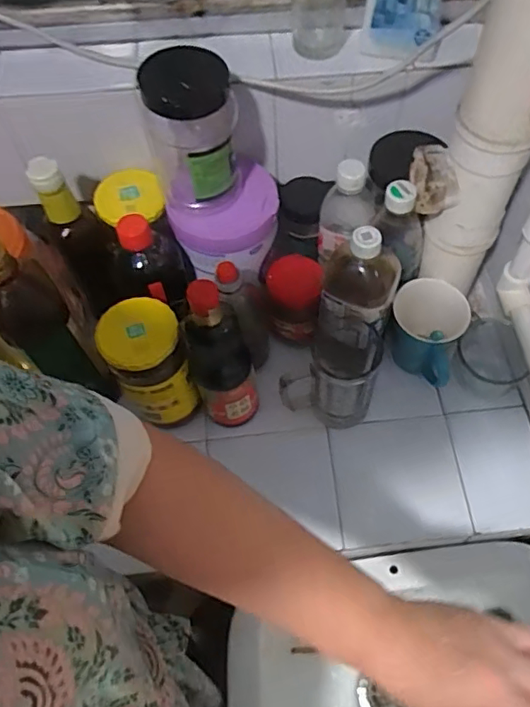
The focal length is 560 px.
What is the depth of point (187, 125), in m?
0.542
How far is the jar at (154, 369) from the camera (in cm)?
62.0
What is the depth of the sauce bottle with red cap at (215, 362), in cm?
59.8
